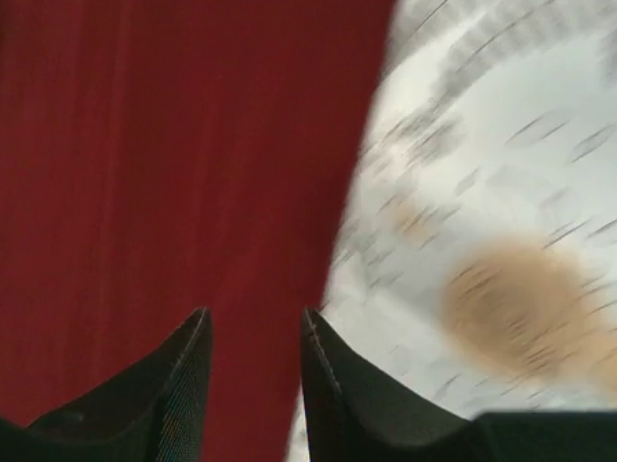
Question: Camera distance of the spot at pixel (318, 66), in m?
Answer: Estimated at 0.180 m.

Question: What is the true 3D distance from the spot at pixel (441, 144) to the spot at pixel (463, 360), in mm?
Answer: ~71 mm

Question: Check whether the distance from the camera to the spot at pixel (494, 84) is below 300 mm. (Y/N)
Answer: Y.

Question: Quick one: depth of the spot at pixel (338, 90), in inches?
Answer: Roughly 7.1 in.

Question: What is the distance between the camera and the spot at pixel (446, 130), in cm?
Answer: That's 16.8 cm.

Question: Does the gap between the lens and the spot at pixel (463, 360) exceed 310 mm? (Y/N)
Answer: N.

